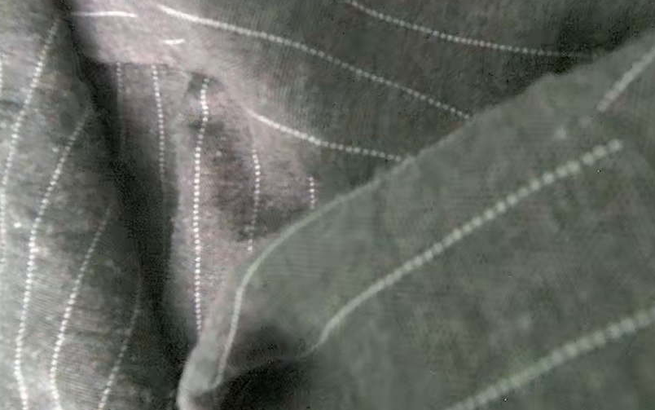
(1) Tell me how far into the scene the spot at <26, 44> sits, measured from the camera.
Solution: 13.1 cm
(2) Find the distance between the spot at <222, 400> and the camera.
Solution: 10.1 cm
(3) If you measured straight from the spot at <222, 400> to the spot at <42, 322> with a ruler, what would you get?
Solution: 6.5 cm
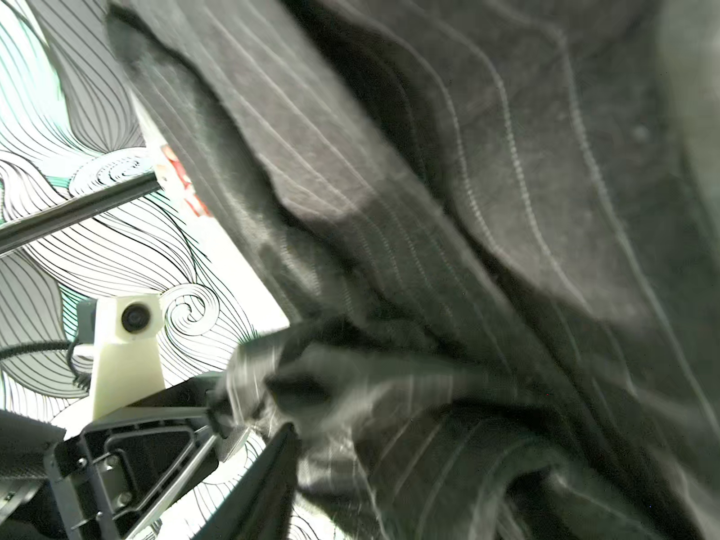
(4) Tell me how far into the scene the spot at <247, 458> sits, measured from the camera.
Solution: 48.5 cm
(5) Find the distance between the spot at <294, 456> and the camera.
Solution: 9.2 cm
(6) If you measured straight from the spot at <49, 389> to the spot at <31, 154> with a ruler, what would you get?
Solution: 39.0 cm
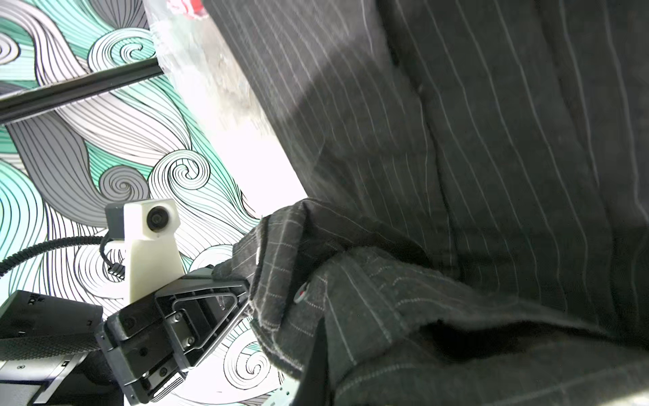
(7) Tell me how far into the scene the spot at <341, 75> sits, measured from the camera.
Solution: 16.3 cm
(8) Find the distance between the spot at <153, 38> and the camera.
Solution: 49.8 cm
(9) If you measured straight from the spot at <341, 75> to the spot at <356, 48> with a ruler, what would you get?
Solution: 2.2 cm
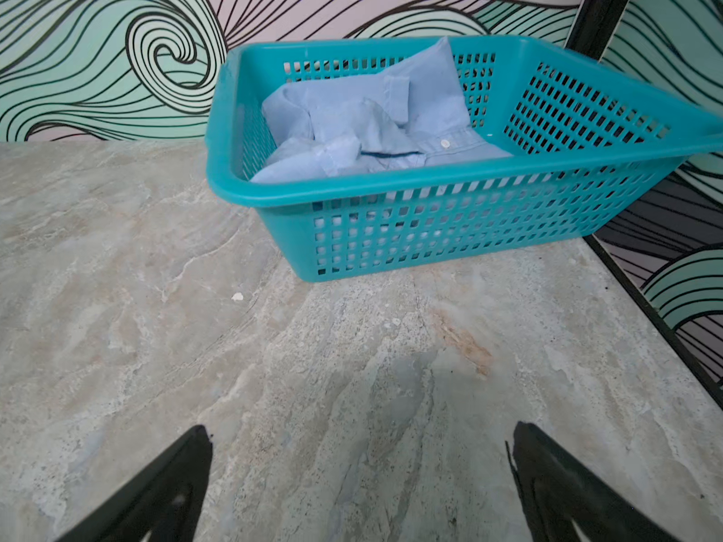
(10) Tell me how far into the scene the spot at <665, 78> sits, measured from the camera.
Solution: 28.5 cm
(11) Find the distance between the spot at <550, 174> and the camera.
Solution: 19.8 cm
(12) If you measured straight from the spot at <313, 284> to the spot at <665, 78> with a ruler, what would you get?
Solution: 37.1 cm
